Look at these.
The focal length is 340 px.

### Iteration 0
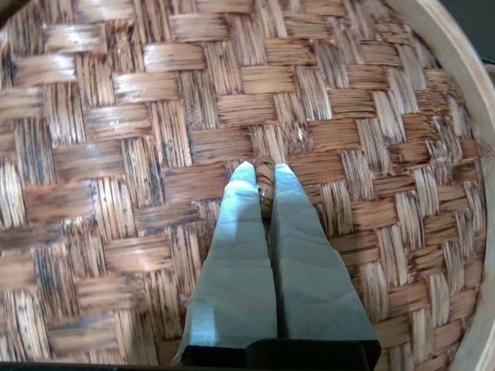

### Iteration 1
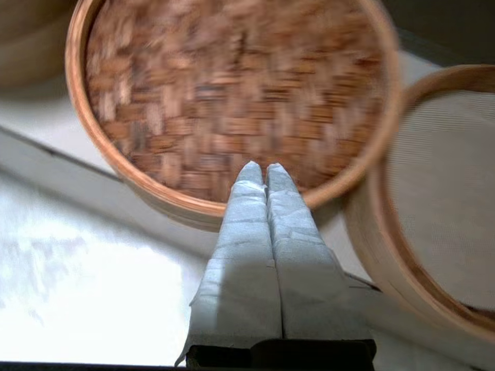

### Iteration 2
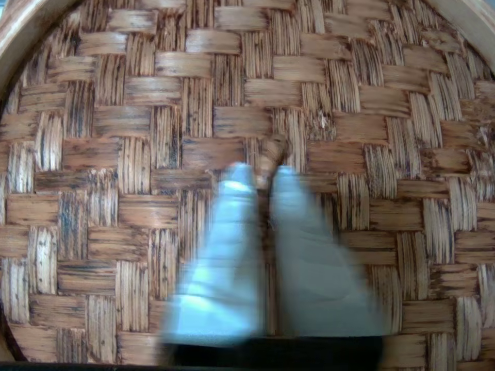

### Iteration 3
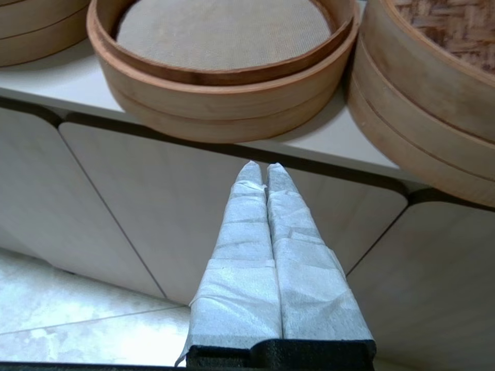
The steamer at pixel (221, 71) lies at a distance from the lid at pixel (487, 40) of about 198 millimeters.
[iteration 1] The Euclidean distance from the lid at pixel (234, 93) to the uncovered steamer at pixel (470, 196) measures 257 millimeters.
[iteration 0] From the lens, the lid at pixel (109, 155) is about 134 millimeters away.
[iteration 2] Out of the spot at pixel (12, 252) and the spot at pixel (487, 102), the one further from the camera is the spot at pixel (487, 102).
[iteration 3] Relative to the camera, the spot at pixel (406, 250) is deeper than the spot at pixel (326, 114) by 97 millimeters.
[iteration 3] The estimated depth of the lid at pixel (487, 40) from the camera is 253 millimeters.
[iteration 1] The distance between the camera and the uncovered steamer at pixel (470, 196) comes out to 341 millimeters.
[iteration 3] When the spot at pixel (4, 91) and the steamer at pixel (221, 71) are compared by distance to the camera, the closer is the steamer at pixel (221, 71).
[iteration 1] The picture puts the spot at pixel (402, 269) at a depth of 289 millimeters.
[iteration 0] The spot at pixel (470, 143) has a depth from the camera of 171 millimeters.
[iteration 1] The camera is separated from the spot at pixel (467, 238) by 330 millimeters.
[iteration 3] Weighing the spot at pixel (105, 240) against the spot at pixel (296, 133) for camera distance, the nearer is the spot at pixel (296, 133).
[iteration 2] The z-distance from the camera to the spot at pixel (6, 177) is 128 millimeters.
